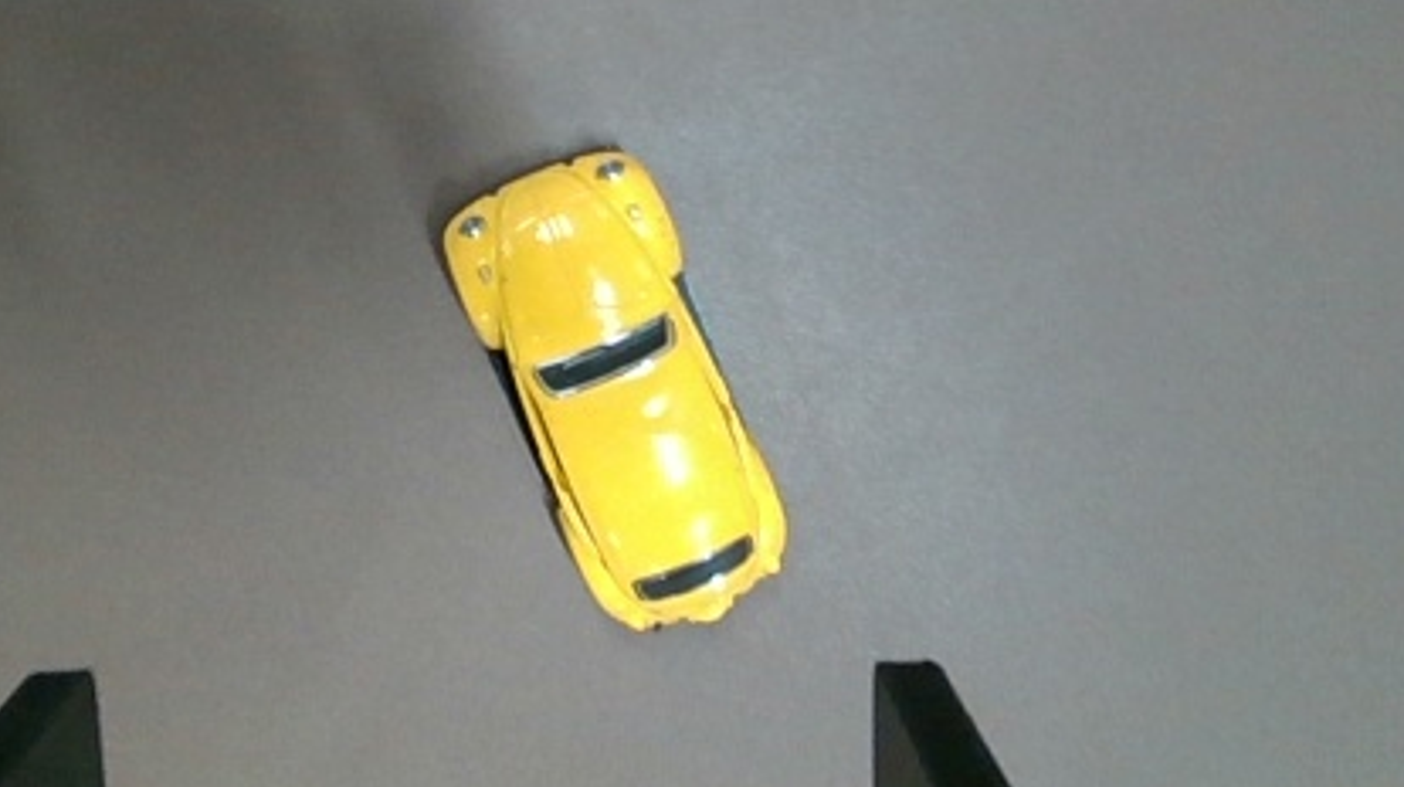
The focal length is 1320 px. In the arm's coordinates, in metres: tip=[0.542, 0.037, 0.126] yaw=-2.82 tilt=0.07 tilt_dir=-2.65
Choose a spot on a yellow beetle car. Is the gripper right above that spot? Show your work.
Yellow beetle car: pixel (564, 259)
Spot straight below the gripper: (485, 409)
Gap right in the picture: about 0.017 m
Gap up in the picture: about 0.038 m
Picture right, in the arm's axes = (cos(yaw), sin(yaw)) = (cos(-2.82), sin(-2.82)) = (-0.949, -0.316)
Picture up, in the arm's axes = (-sin(yaw), cos(yaw)) = (0.316, -0.949)
Move = gap right * picture right + gap up * picture up = 0.017 * (-0.949, -0.316) + 0.038 * (0.316, -0.949) = (-0.004, -0.041) m
New position = tip + move = (0.542, 0.037) + (-0.004, -0.041) = (0.538, -0.004) m
Distance to move = sqrt((-0.004)^2 + (-0.041)^2) = 0.041 m
Lined up (within 0.02 m)? 0.041 >= 0.02, so no
